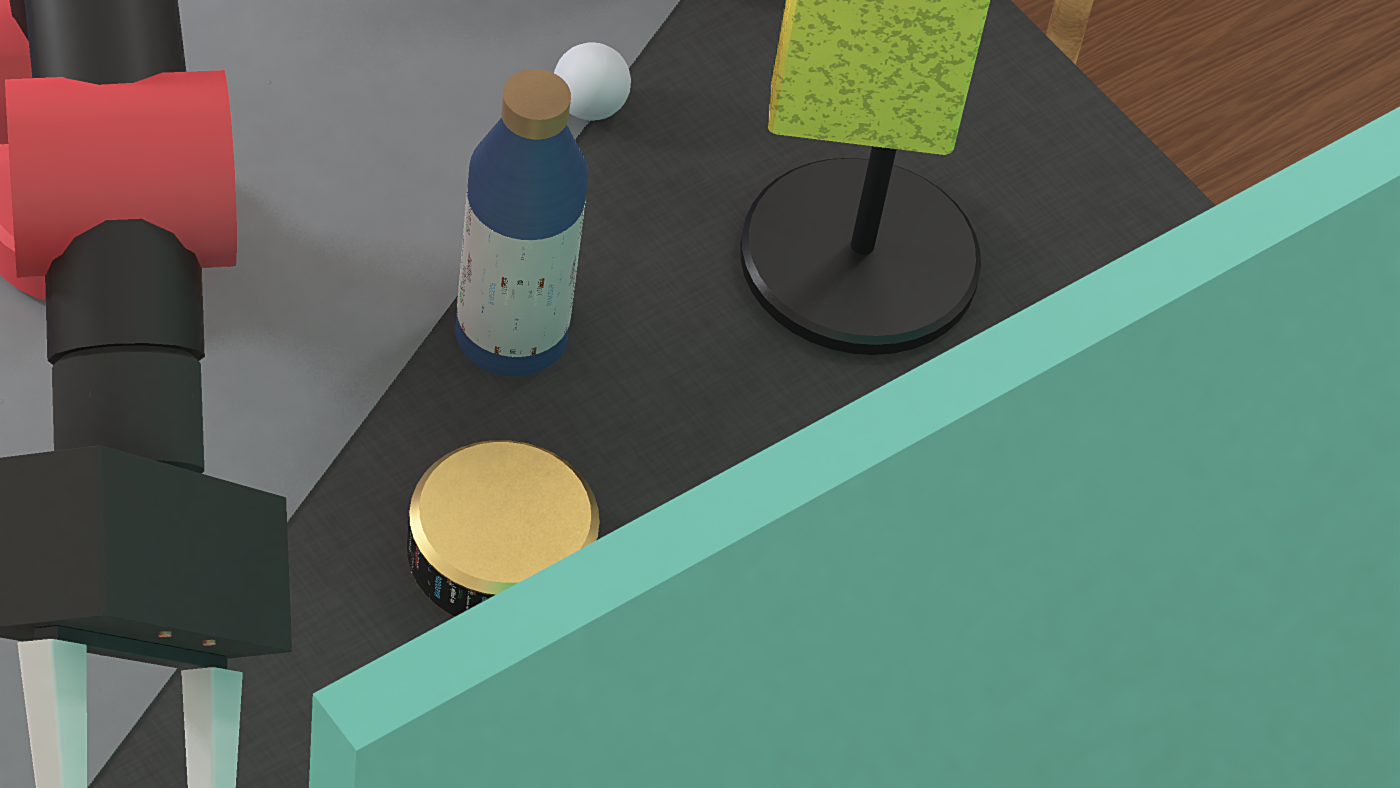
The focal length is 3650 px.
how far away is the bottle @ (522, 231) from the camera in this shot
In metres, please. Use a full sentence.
In this image, the depth of the bottle @ (522, 231) is roughly 1.63 meters.

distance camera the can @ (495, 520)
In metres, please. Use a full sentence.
The distance between the lens and the can @ (495, 520) is 1.62 meters.

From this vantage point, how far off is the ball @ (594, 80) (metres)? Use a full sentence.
Judging by eye, the ball @ (594, 80) is 1.79 meters from the camera.

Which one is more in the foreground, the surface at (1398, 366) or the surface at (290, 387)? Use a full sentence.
Of the surface at (1398, 366) and the surface at (290, 387), the shallower in depth is the surface at (1398, 366).

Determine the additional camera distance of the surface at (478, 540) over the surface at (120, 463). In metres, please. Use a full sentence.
In this image, the surface at (478, 540) is behind the surface at (120, 463) by roughly 0.35 meters.

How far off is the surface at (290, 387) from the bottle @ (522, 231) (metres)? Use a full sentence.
Measured in 3D, the distance from the bottle @ (522, 231) to the surface at (290, 387) is 0.15 meters.

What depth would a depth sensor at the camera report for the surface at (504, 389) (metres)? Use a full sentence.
The range from the camera to the surface at (504, 389) is 1.71 meters.

